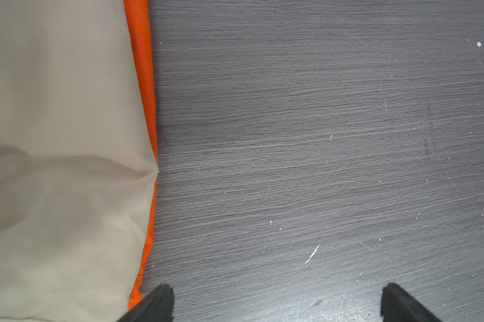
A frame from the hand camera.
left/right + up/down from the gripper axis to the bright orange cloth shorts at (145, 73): Approximately 11.5 centimeters left and 7.7 centimeters up.
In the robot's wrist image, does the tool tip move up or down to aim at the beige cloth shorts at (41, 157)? Shift up, then it points at the beige cloth shorts at (41, 157).
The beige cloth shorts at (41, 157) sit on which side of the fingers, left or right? left
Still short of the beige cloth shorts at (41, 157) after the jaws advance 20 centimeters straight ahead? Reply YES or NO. NO.
